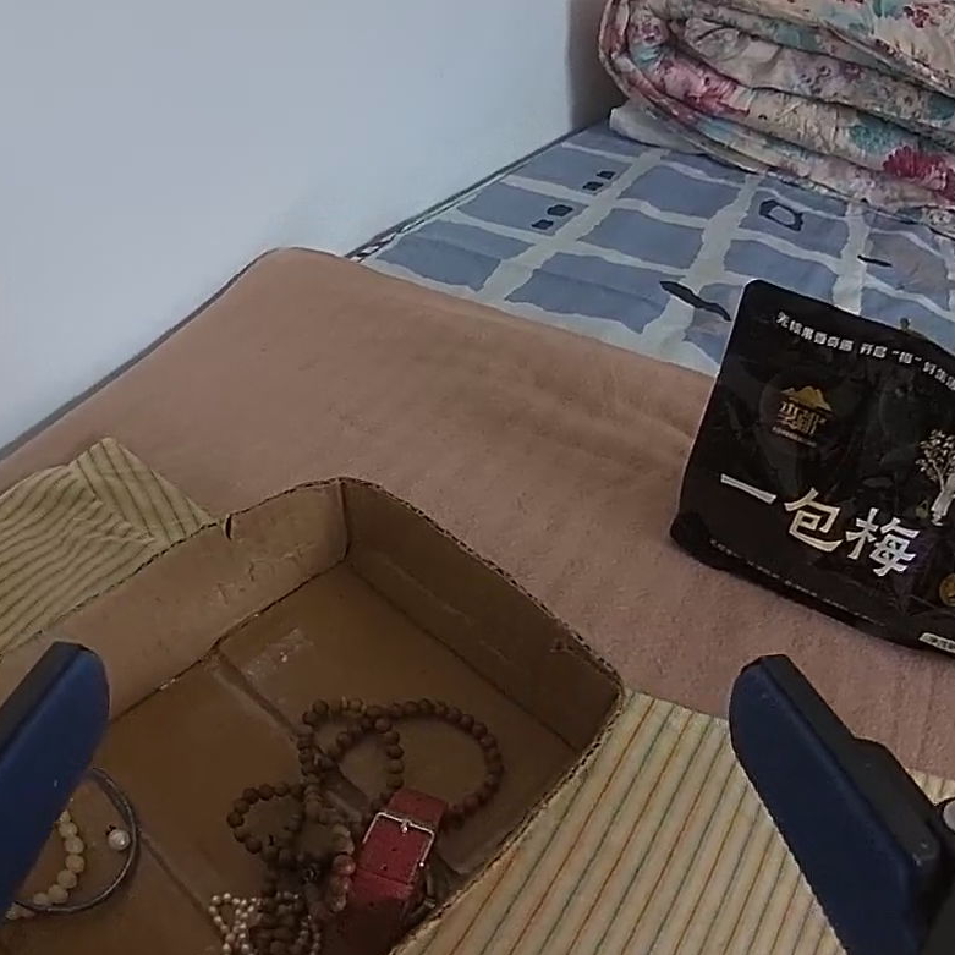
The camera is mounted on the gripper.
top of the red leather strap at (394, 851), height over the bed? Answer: ~5.6 cm.
